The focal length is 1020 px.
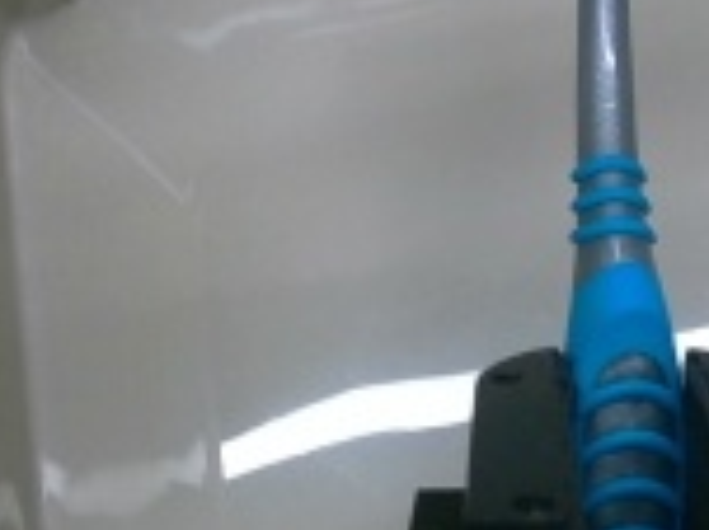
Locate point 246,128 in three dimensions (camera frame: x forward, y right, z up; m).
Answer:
(0.167, -0.016, 0.021)

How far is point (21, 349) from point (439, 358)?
6.2cm

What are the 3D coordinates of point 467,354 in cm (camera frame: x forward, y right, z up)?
(14.7, 1.7, -1.3)

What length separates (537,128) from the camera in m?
0.16

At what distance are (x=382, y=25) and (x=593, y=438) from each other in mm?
96

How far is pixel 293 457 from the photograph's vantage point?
0.15m

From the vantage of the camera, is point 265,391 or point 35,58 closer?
point 265,391

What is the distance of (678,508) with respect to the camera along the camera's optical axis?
0.09 meters

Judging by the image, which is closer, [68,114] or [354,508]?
[354,508]

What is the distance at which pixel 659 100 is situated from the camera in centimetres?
15.4

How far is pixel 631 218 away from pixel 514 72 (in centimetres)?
7.6

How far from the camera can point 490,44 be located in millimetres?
162

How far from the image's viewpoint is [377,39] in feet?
0.55

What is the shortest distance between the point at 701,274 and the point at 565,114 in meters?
0.03

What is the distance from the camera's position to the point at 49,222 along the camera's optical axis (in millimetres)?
168

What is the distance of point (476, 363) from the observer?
0.15m

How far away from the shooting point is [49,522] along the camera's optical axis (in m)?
0.15

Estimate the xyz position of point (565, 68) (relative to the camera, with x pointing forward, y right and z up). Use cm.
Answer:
(15.8, 3.3, 3.1)

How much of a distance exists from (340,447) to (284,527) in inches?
0.54

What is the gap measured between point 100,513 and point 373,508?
0.129ft
